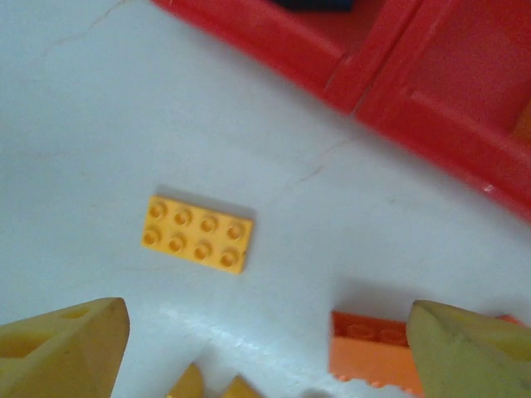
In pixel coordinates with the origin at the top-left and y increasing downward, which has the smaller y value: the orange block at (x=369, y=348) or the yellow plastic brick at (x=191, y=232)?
the yellow plastic brick
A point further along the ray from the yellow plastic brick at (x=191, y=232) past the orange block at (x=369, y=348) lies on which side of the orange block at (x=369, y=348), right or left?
right
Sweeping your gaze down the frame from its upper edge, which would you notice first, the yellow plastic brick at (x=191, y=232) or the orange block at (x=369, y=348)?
the yellow plastic brick
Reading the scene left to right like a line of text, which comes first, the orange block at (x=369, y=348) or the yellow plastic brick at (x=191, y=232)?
the yellow plastic brick
